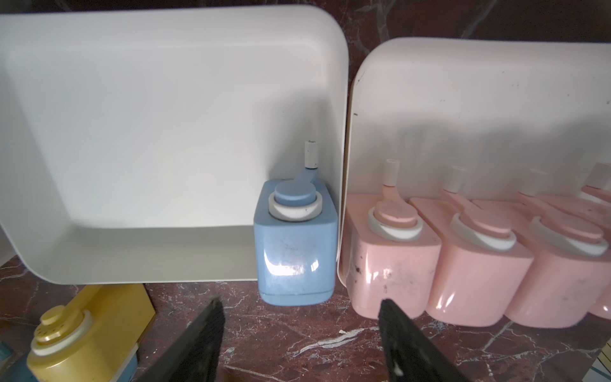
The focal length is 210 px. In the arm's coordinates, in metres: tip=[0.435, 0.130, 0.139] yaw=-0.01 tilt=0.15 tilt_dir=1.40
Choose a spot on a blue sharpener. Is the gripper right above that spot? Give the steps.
Blue sharpener: at (295, 254)
Spot straight below the gripper: (300, 254)
Gap right in the image ≈ -0.003 m
Gap up in the image ≈ 0.001 m
Image right, in the arm's axes = (cos(yaw), sin(yaw)) = (cos(-0.01), sin(-0.01)) = (1.000, -0.010)
Image up, in the arm's axes = (-sin(yaw), cos(yaw)) = (0.010, 1.000)
Move = gap right × image right + gap up × image up = -0.003 × (1.000, -0.010) + 0.001 × (0.010, 1.000) = (-0.003, 0.001) m
Target = tip + move = (0.435, 0.130) + (-0.003, 0.001) = (0.432, 0.131) m
Distance to move = √((-0.003)² + 0.001²) = 0.003 m
Lined up (within 0.02 m)? 0.003 < 0.02, so yes
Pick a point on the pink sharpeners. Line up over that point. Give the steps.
Pink sharpeners: at (390, 257)
Spot straight below the gripper: (300, 254)
Gap right in the image ≈ 0.057 m
Gap up in the image ≈ -0.002 m
Image right, in the arm's axes = (cos(yaw), sin(yaw)) = (cos(-0.01), sin(-0.01)) = (1.000, -0.010)
Image up, in the arm's axes = (-sin(yaw), cos(yaw)) = (0.010, 1.000)
Move = gap right × image right + gap up × image up = 0.057 × (1.000, -0.010) + (-0.002) × (0.010, 1.000) = (0.057, -0.003) m
Target = tip + move = (0.435, 0.130) + (0.057, -0.003) = (0.492, 0.127) m
Distance to move = √(0.057² + (-0.003)²) = 0.057 m
Already lined up (within 0.02 m)? 0.057 ≥ 0.02, so no
